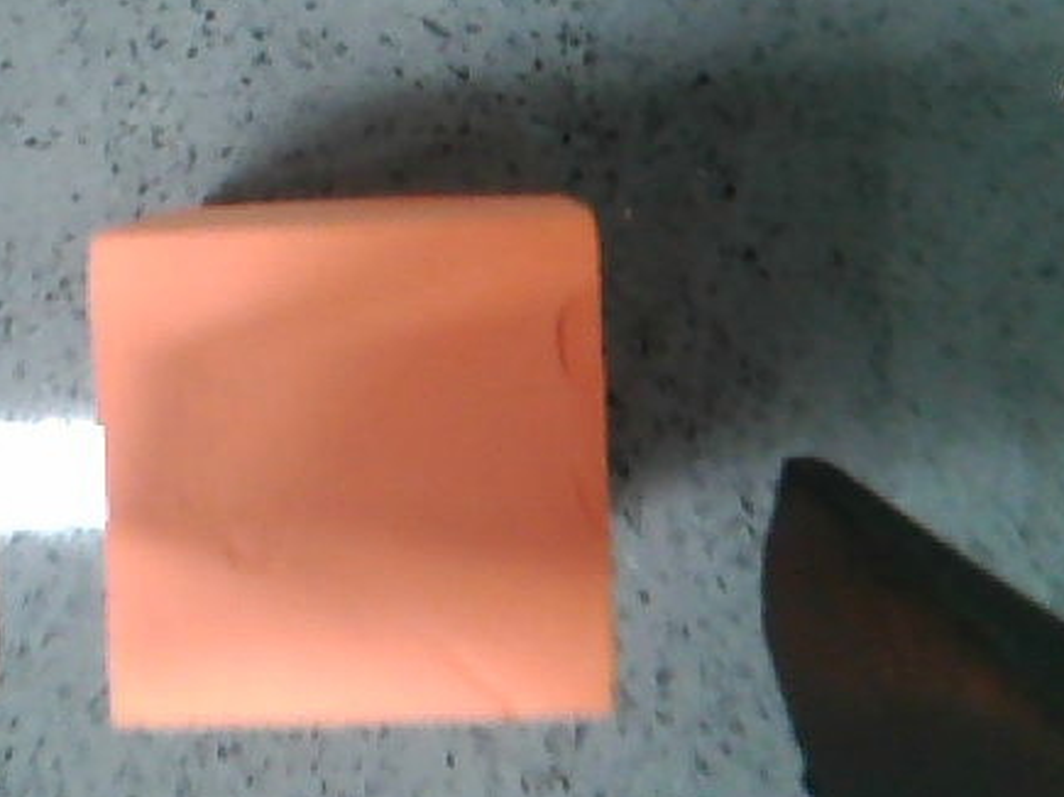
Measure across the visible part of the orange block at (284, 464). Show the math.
Real size ≈ 6.0 cm
Opposite edges: (109, 471), (605, 453)
Apparent size = √((605 - 109)² + (471 - 453)²) = 496 px
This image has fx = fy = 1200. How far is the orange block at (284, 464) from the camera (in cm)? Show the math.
Depth = focal length × real size / apparent size = 1200 × 6.0 / 496 = 14.5 cm
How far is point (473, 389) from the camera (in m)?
0.145
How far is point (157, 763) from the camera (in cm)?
21.2
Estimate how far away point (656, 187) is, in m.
0.201
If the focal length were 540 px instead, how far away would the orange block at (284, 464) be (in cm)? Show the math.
Depth = focal length × real size / apparent size = 540 × 6.0 / 496 = 6.5 cm
